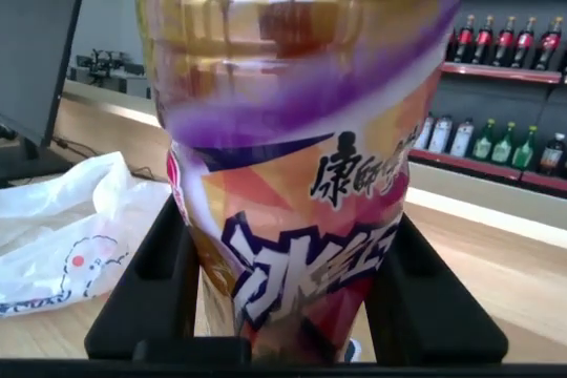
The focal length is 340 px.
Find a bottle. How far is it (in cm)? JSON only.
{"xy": [465, 129], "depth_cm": 167.8}
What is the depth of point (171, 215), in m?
0.099
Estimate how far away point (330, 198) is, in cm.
6.8
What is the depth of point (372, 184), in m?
0.069
